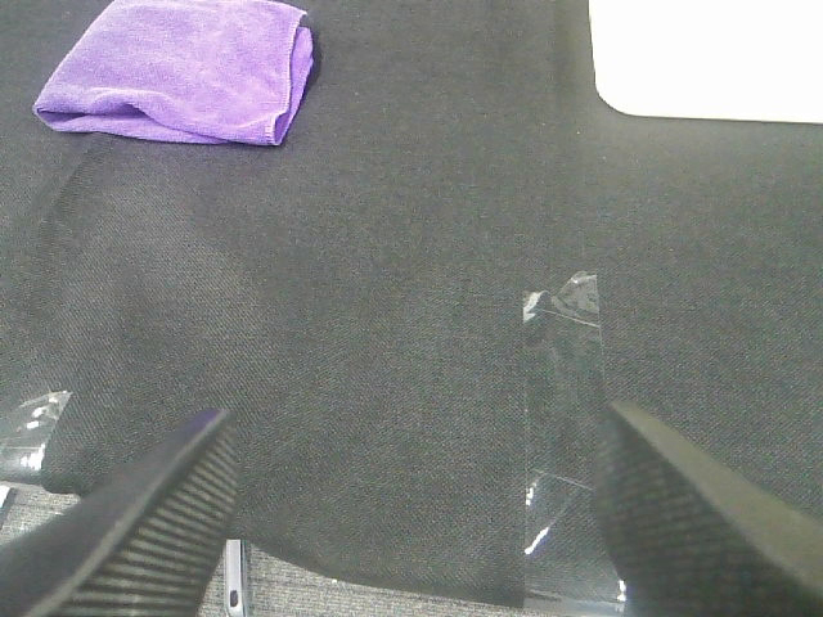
What's the left-right separation from the fingertips to the towel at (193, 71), in centimeters? Answer in JSON. Use signs: + is right. Answer: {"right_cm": -15.4}
How much more forward travel do the fingers need to be level with the towel, in centimeters? Answer in JSON. Answer: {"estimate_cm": 40.9}
The towel - up or down from the tool axis in the wrist image? Answer in JSON. Answer: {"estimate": "up"}
